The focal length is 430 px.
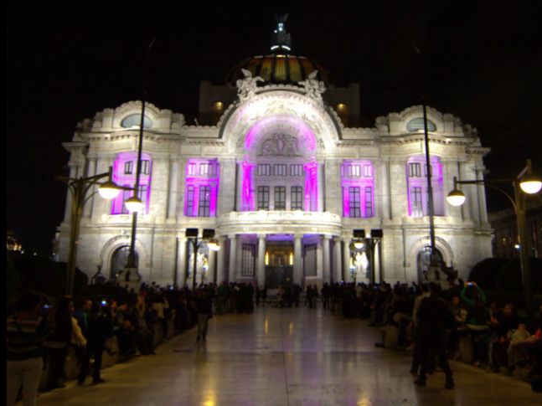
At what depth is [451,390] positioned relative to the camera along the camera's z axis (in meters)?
8.85

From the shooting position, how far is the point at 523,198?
44.7 ft

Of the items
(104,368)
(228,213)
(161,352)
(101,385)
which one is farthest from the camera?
(228,213)

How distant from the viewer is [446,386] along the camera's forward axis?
29.8 ft

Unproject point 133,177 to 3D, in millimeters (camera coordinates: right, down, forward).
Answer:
(-15208, -2877, 48258)

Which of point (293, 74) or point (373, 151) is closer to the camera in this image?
point (373, 151)

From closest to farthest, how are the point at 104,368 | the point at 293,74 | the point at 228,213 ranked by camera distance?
the point at 104,368, the point at 228,213, the point at 293,74

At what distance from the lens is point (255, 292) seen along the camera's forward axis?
3740 cm

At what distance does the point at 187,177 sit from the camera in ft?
159

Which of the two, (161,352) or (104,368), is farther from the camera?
(161,352)

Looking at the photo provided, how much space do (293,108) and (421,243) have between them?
789 inches

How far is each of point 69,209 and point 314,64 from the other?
40.7 metres

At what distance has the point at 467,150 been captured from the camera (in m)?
51.7

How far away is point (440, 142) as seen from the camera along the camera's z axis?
48.1 meters

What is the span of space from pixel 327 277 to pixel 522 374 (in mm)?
31875

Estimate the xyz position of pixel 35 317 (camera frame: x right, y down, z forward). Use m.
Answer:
(-3.37, 1.64, 6.25)

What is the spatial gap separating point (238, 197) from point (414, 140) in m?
20.3

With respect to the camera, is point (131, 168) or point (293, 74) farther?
point (293, 74)

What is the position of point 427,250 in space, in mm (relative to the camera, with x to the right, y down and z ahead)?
(17000, 5180, 46820)

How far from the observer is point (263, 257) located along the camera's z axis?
40108mm

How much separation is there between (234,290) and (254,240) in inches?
672

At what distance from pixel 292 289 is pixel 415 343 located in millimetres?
26505

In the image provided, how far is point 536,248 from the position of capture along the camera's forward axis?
6864 cm
